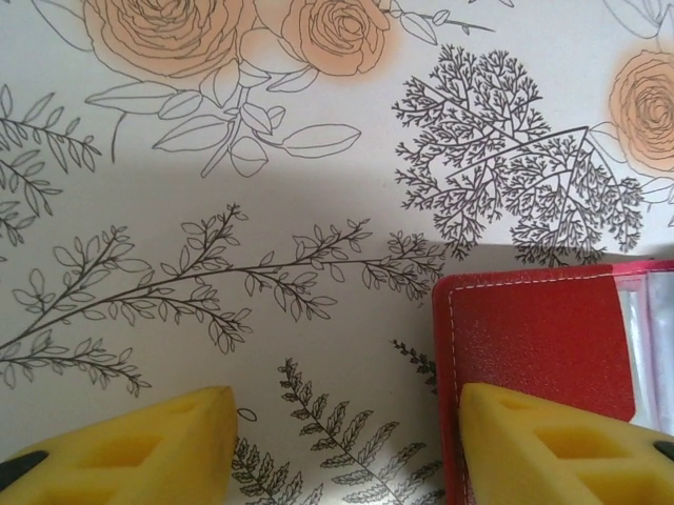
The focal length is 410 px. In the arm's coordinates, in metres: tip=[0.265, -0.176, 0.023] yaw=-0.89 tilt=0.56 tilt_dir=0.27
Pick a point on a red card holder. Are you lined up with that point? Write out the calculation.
Red card holder: pixel (534, 331)
Going straight down, the gripper lands at: (337, 390)
Error right in the picture ≈ 0.053 m
Error up in the picture ≈ 0.013 m
Picture right, in the arm's axes = (cos(yaw), sin(yaw)) = (cos(-0.89), sin(-0.89)) = (0.629, -0.777)
Picture up, in the arm's axes = (-sin(yaw), cos(yaw)) = (0.777, 0.629)
Move = error right * picture right + error up * picture up = 0.053 * (0.629, -0.777) + 0.013 * (0.777, 0.629) = (0.043, -0.033) m
Goal = tip + move = (0.265, -0.176) + (0.043, -0.033) = (0.308, -0.209) m
Length of the move = sqrt(0.043^2 + (-0.033)^2) = 0.054 m
Lined up (within 0.02 m)? 0.054 >= 0.02, so no
